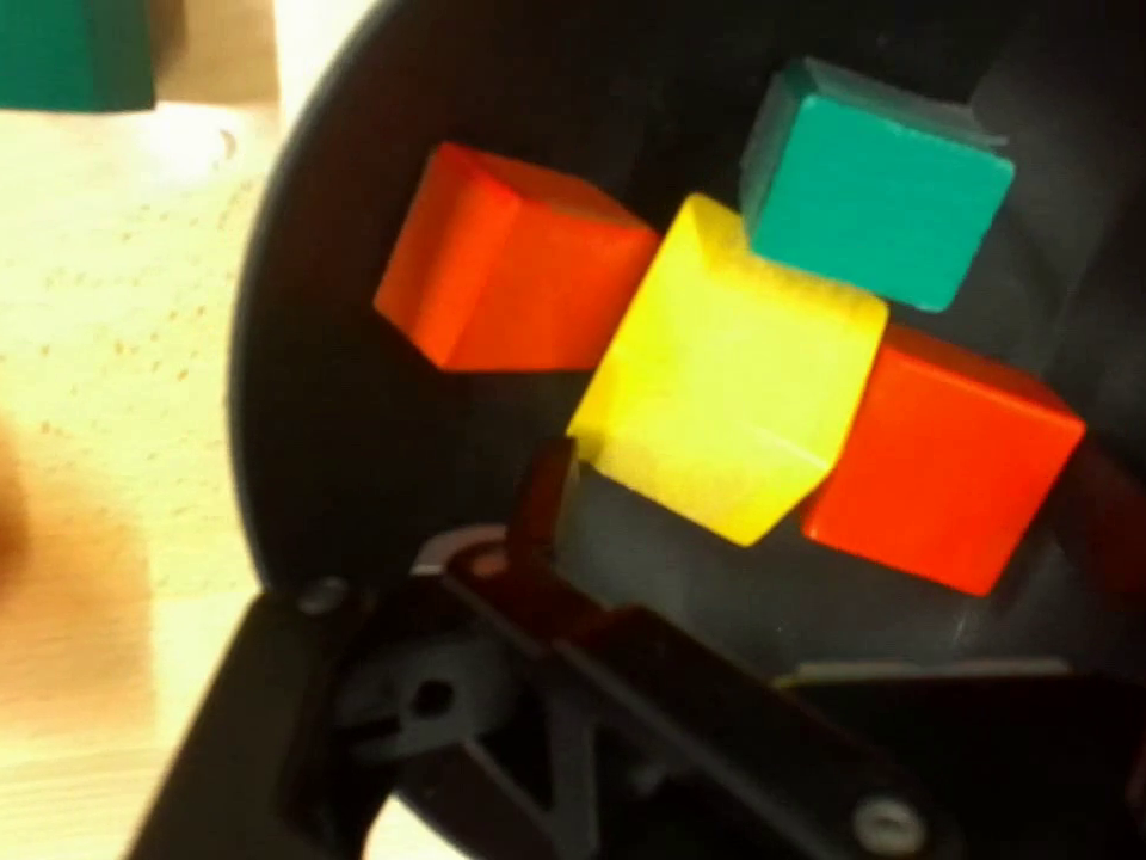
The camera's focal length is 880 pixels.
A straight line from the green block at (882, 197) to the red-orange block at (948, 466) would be 0.051 meters long.
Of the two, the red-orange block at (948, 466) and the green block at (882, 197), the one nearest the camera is the green block.
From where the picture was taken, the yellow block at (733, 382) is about 0.146 meters away.
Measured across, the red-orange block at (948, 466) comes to 0.038 meters.
